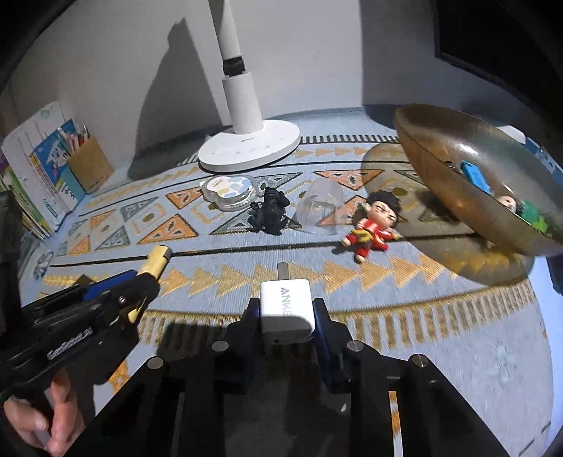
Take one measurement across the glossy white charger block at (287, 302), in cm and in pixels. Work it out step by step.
True size ≈ 2.5 cm
Opposite edges: (260, 305), (312, 301)
Size in pixels = sqrt((312 - 260)^2 + (305 - 301)^2) = 52 px
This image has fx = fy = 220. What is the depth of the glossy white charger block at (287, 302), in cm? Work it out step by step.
Depth = focal length * true size / size in pixels = 220 * 2.5 / 52 = 10.6 cm
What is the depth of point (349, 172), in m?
0.231
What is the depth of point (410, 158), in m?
0.163
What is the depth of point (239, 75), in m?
0.230
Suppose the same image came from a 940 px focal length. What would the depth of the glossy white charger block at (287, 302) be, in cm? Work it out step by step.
Depth = focal length * true size / size in pixels = 940 * 2.5 / 52 = 45.2 cm
